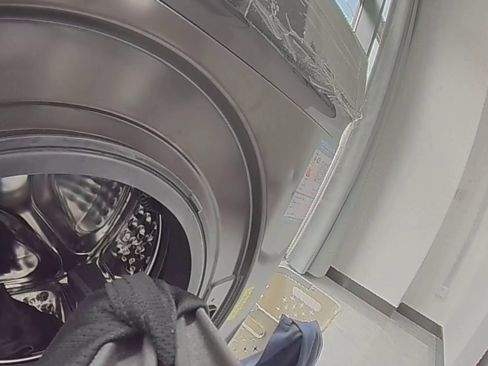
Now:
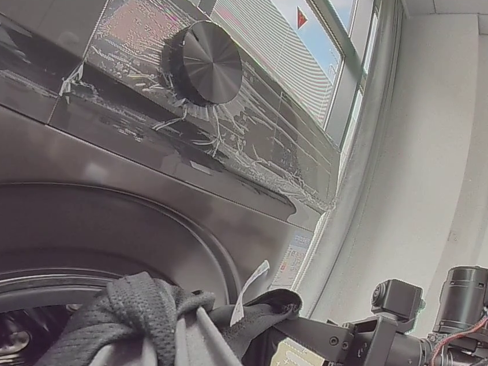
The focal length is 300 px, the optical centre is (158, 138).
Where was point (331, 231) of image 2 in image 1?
[340, 177]
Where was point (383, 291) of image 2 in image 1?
moved
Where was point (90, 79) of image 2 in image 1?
out of view
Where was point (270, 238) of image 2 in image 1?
[297, 133]
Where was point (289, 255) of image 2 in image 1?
[315, 161]
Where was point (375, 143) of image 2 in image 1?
[389, 93]
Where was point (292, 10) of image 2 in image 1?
out of view
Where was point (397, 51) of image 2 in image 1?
[417, 1]
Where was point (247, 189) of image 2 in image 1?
[279, 67]
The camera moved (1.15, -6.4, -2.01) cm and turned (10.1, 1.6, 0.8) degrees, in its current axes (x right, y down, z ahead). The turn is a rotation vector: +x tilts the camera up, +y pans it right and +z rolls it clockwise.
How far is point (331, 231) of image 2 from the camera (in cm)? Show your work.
Match in image 1: (340, 177)
Lens distortion: too large to triangulate
Depth ~ 185.1 cm
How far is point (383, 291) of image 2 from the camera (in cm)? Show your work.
Match in image 1: it moved, so can't triangulate
Depth ~ 19.8 cm
